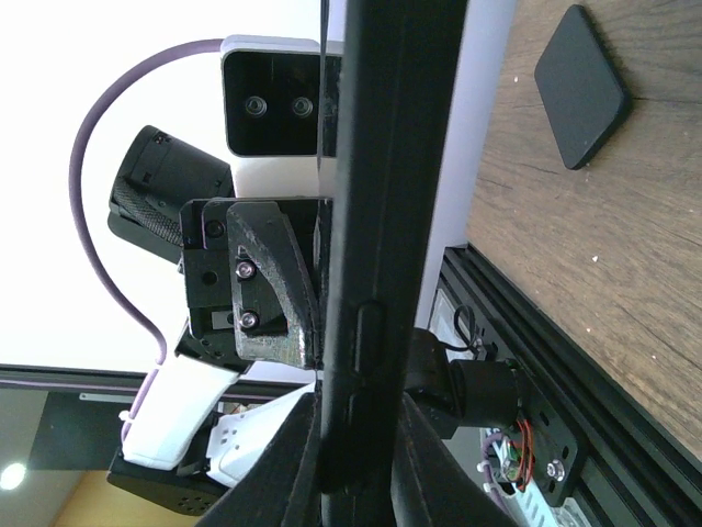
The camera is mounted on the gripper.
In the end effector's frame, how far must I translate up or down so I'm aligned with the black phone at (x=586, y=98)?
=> up: 1.9 inches
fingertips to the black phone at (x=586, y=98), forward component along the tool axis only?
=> 11.6 inches
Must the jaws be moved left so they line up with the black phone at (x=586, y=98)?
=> nope
